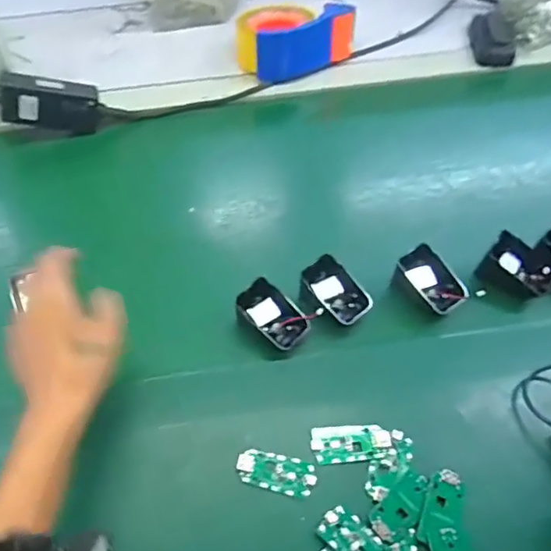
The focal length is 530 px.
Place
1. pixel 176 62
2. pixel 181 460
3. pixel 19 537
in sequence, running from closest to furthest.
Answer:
pixel 19 537 < pixel 181 460 < pixel 176 62

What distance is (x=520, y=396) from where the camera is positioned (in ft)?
1.612

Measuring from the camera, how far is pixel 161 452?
1.367 ft

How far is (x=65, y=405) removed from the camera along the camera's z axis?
1.134ft

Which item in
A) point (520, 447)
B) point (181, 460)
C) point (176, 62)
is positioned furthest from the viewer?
point (176, 62)

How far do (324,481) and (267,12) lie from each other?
0.648 metres

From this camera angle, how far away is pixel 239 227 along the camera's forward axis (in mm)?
1117

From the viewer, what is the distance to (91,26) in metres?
0.860

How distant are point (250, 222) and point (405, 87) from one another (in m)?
0.366

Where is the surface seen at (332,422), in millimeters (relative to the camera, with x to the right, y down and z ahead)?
(55, 155, 535)

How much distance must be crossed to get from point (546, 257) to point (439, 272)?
10.7 centimetres

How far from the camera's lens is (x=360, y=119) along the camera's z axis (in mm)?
1016

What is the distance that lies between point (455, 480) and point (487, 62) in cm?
62.5

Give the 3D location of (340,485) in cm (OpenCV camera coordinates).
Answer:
(5.2, 17.6, 42.6)

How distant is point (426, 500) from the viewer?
0.422m

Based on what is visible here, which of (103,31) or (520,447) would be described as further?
(103,31)

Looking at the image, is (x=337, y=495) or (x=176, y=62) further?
(x=176, y=62)

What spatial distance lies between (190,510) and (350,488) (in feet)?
0.439

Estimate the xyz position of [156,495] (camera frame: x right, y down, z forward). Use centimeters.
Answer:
(-9.9, 18.3, 40.5)

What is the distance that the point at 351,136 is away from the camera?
1.034 meters

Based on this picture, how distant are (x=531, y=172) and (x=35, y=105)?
0.602 meters

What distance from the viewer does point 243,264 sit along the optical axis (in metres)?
1.144
